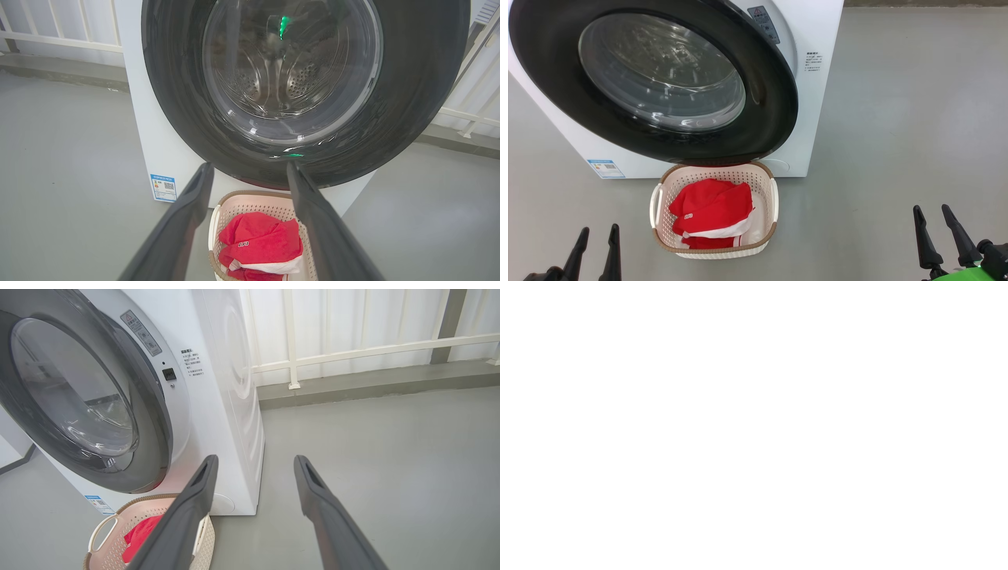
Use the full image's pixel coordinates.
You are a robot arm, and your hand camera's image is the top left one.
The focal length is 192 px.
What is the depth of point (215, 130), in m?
0.39
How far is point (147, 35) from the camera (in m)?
0.30
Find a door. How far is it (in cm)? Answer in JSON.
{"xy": [176, 97], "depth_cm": 35.5}
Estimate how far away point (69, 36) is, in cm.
102.3
